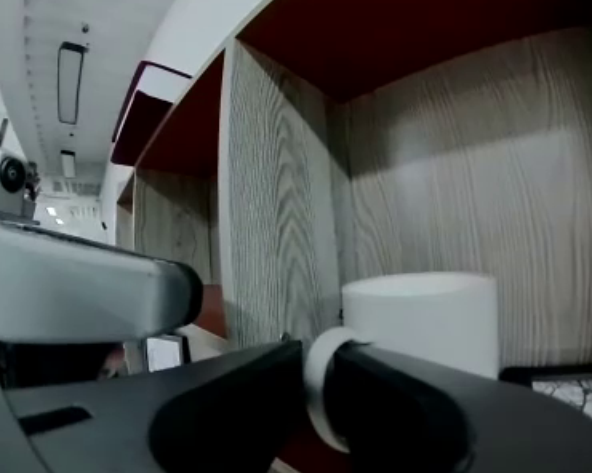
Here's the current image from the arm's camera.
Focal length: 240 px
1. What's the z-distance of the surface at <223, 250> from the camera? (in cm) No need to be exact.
13 cm.
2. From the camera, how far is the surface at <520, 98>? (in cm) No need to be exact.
12 cm.
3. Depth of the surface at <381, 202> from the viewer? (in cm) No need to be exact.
20 cm.
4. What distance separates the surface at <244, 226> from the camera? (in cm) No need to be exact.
14 cm.
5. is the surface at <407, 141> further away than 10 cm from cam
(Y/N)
Y.
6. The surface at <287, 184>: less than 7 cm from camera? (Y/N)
N.
